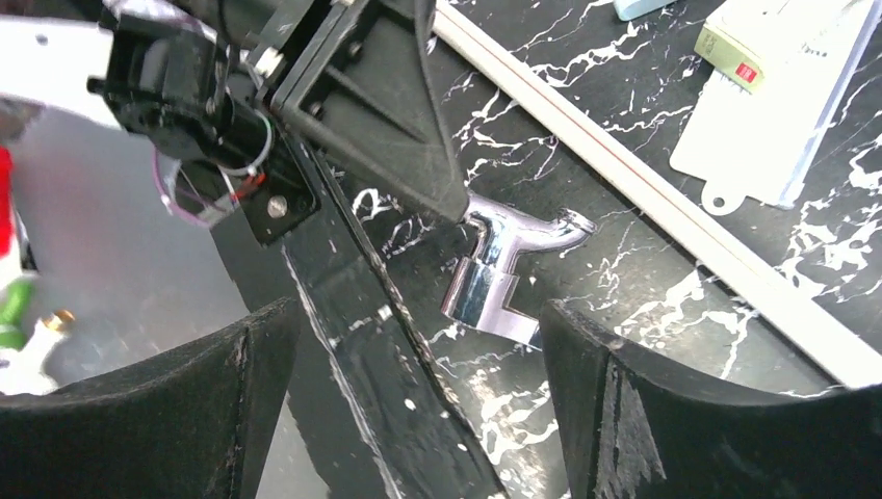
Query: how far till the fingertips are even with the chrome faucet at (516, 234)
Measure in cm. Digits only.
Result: 5.0
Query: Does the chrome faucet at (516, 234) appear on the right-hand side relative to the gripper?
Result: Yes.
